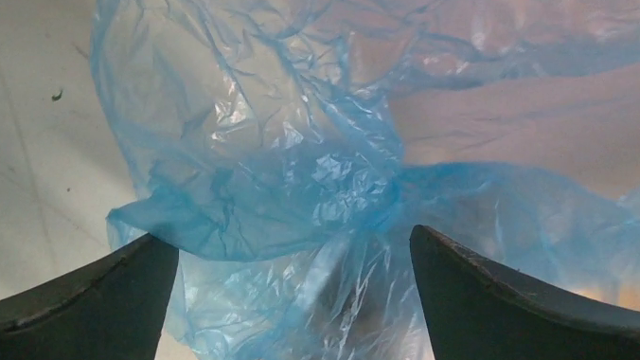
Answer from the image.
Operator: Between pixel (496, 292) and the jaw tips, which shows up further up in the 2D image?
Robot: the jaw tips
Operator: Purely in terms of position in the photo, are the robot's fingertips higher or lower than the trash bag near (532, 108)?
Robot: lower
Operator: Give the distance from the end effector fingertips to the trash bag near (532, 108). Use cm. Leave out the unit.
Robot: 18.5
